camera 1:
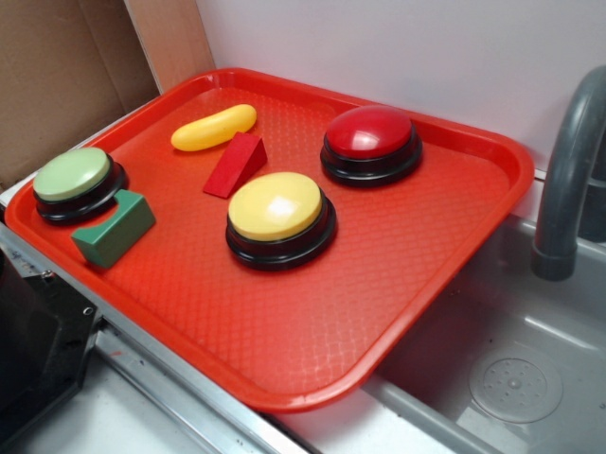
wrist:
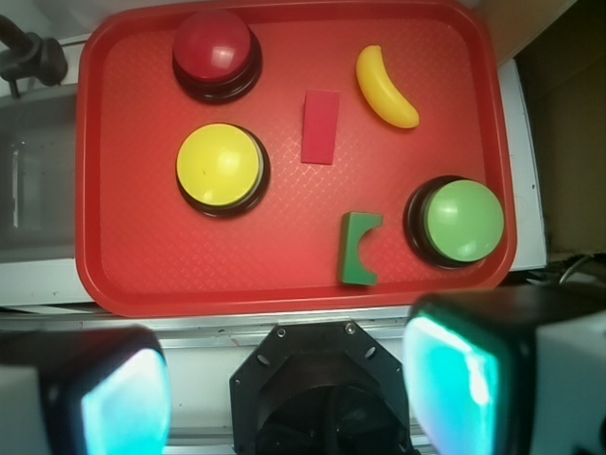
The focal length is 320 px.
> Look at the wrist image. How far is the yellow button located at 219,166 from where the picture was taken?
Approx. 258 millimetres
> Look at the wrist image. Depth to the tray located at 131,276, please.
Approx. 283 millimetres
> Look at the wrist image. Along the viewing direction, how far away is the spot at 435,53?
Approx. 313 millimetres
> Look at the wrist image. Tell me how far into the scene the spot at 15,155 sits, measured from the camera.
Approx. 301 millimetres
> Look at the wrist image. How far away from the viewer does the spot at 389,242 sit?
Approx. 293 millimetres
